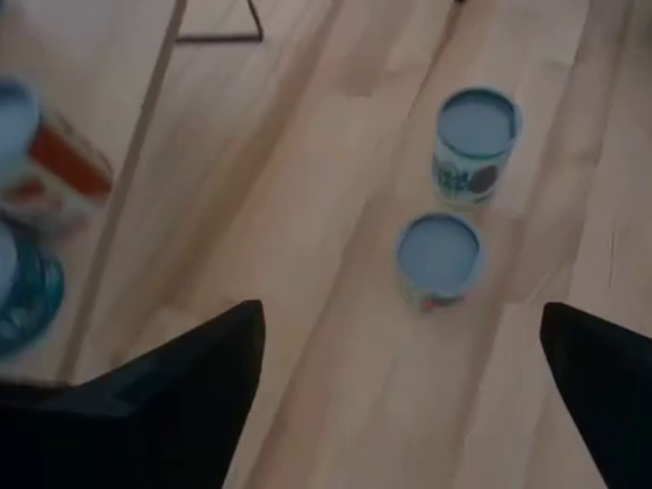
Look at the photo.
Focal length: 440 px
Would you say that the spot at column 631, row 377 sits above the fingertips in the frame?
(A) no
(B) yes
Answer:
A
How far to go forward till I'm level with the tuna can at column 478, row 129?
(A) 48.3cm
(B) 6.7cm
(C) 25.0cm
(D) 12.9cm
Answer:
C
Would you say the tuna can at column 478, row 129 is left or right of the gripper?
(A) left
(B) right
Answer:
B
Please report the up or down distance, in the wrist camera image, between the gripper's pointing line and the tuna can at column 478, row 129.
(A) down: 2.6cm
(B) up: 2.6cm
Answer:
B
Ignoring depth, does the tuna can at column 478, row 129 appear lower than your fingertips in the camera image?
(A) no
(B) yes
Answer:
A
